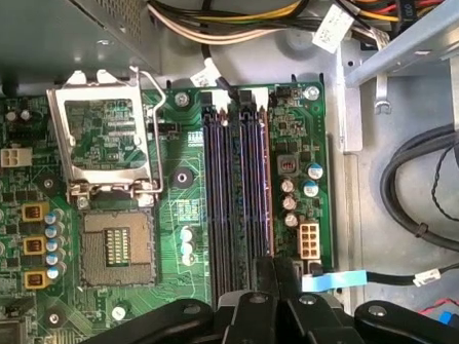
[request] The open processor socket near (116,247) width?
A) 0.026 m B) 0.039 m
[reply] B)
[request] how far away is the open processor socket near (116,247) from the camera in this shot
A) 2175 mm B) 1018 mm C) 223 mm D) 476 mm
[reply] C)
